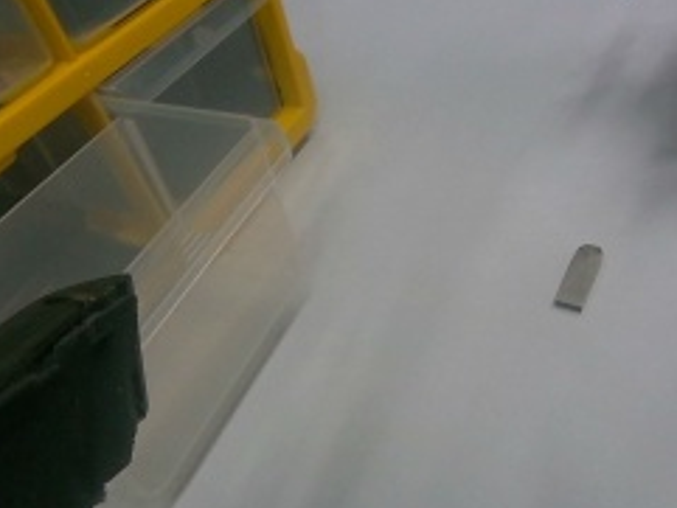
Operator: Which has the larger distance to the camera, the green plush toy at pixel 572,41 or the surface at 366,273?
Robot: no green plush toy in this image
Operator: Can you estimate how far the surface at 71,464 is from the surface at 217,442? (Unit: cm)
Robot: 18.7 centimeters
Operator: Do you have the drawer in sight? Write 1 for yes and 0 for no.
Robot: 1
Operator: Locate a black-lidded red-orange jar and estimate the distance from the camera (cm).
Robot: not in view
